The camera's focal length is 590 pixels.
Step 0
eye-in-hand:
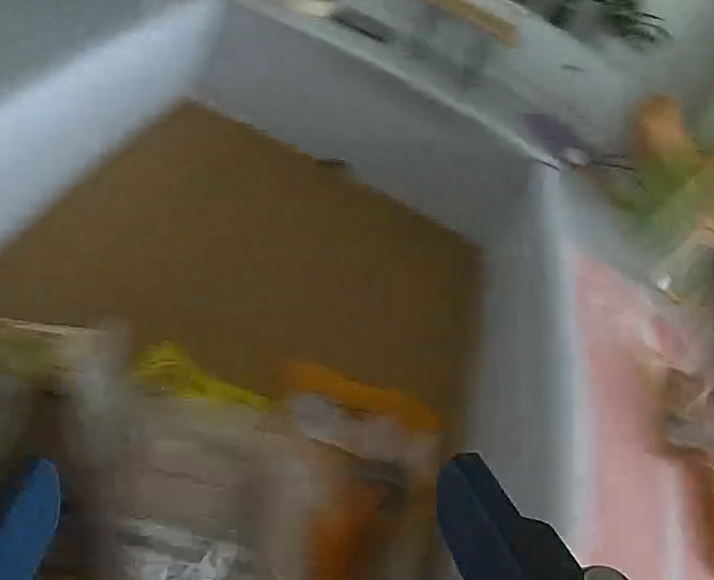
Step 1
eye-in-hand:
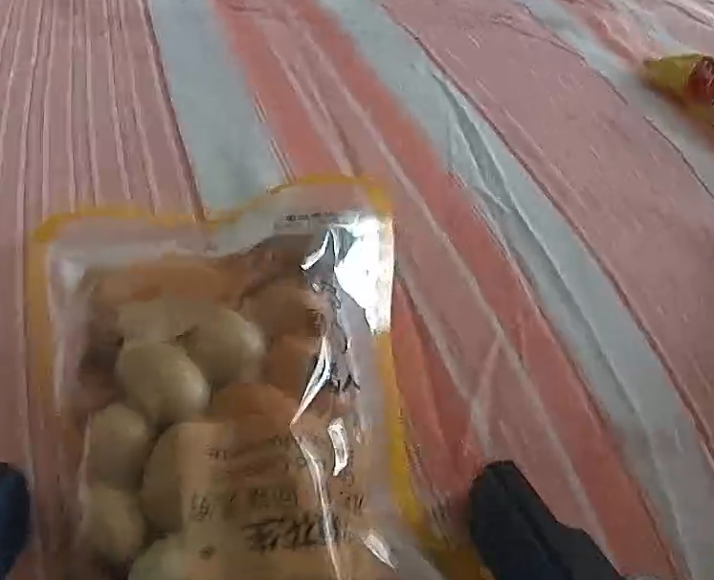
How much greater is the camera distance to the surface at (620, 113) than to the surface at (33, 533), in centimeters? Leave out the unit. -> 12.7
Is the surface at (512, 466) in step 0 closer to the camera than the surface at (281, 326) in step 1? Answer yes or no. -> no
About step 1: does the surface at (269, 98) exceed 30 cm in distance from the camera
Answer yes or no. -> no
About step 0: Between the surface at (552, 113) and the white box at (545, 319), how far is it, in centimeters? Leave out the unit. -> 251.1
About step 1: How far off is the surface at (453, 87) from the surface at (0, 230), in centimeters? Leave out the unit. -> 16.7
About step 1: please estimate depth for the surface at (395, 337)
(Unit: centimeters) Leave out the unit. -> 14.1
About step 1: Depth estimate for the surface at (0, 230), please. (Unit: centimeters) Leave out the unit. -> 14.7
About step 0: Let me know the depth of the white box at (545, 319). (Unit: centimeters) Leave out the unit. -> 29.9
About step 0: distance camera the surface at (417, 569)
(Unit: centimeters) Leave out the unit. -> 24.7
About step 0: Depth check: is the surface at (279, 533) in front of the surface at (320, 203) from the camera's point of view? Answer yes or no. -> yes
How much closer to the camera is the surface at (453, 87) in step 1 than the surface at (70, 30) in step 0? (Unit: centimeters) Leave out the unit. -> 128.7
